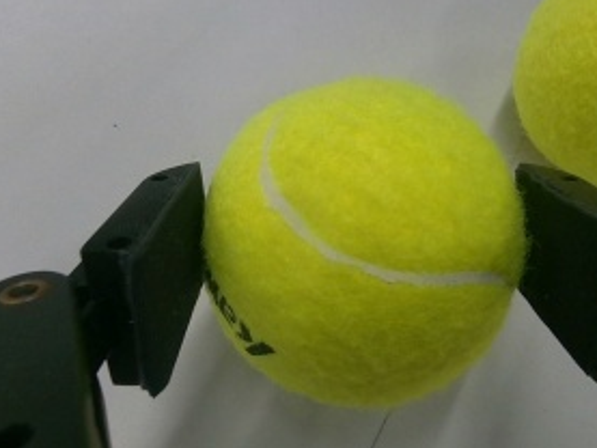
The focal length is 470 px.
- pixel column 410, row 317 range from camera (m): 0.065
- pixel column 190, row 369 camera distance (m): 0.120
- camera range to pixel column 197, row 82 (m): 0.154
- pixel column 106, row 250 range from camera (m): 0.070
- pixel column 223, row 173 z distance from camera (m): 0.079
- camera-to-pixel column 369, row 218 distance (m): 0.063
